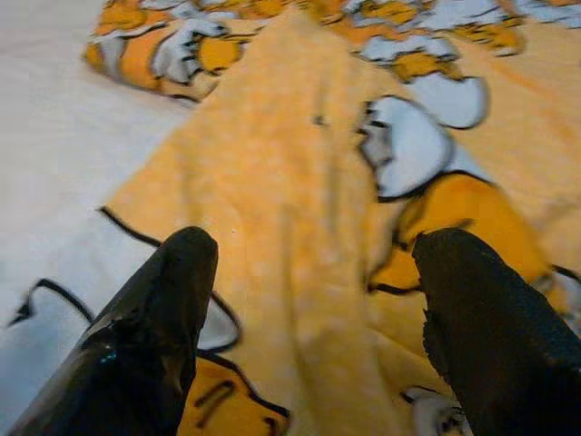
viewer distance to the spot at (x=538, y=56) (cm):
50.2
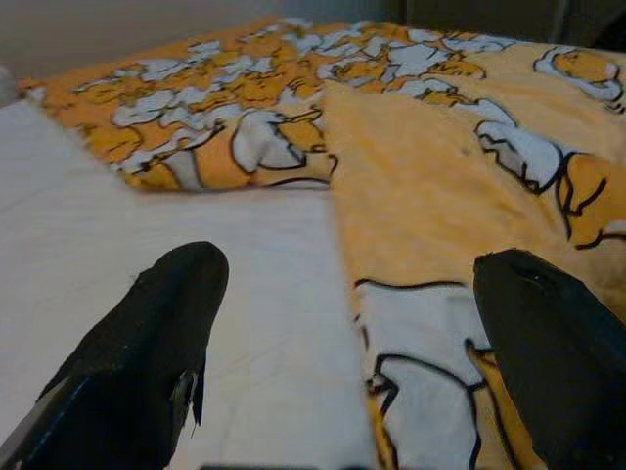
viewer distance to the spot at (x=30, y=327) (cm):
39.1
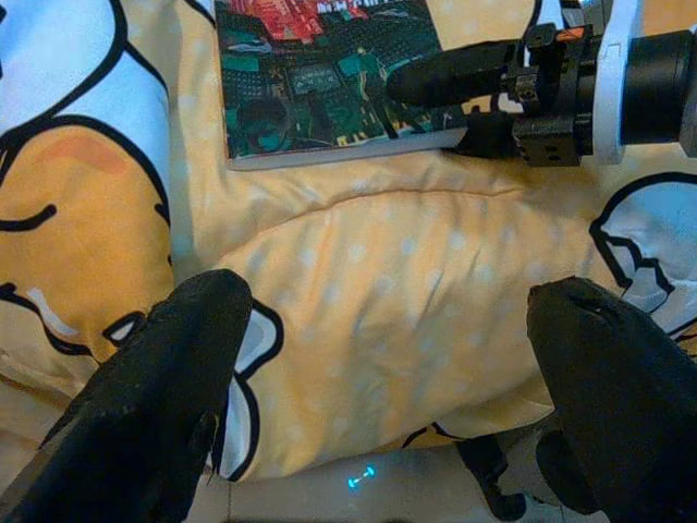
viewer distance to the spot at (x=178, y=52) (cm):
26.9
